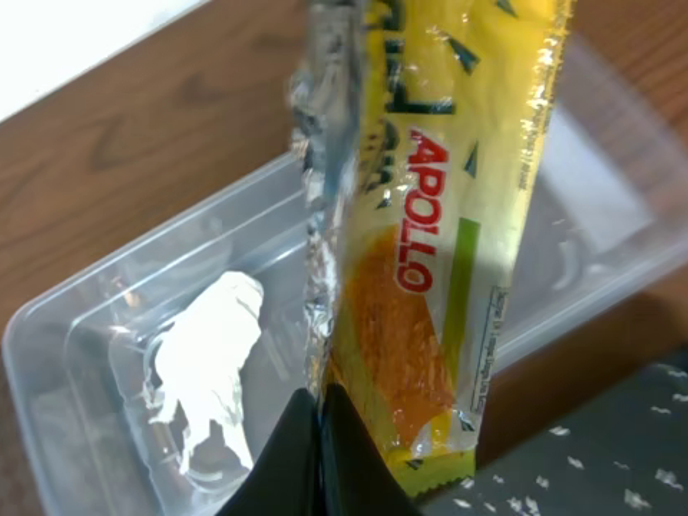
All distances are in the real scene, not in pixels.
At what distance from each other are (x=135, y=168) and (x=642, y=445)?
38.2 cm

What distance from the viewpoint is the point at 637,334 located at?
0.938 feet

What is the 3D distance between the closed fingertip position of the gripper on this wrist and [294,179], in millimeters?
157

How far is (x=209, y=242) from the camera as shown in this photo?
0.787 feet

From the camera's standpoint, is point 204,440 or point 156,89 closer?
point 204,440

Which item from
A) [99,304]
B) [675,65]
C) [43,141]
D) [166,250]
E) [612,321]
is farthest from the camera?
[43,141]

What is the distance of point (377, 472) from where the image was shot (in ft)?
0.202

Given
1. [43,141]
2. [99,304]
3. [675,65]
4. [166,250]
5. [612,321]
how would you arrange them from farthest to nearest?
[43,141] → [675,65] → [612,321] → [99,304] → [166,250]

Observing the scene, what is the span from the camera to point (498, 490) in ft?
0.879

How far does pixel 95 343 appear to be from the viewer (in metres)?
0.258

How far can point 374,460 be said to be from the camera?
6.5 centimetres

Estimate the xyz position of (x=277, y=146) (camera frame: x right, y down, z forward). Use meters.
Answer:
(-0.051, -0.084, 0.347)

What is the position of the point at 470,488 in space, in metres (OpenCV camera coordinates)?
(0.072, 0.131, 0.270)

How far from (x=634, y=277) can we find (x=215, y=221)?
24.8cm

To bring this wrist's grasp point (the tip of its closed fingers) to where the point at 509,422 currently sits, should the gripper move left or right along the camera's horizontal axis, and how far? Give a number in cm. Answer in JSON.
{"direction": "right", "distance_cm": 10.3}

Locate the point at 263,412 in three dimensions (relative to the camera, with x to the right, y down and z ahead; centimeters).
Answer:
(-5.0, 9.4, 28.2)

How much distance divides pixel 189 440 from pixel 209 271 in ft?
0.344

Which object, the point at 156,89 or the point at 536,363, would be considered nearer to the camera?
the point at 536,363

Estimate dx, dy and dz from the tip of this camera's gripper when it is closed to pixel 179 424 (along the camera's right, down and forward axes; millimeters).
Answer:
(-95, 69, 187)

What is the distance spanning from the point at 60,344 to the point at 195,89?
22.9 cm

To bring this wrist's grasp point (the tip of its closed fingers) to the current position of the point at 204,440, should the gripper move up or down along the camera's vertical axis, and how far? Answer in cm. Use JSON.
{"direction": "down", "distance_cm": 7.7}

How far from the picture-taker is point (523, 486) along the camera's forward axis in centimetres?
26.7

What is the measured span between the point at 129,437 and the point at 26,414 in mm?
95

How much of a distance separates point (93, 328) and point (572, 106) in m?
0.285

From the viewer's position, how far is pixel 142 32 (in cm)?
38.4

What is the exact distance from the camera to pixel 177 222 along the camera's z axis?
0.222 metres

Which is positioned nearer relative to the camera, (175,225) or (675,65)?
(175,225)
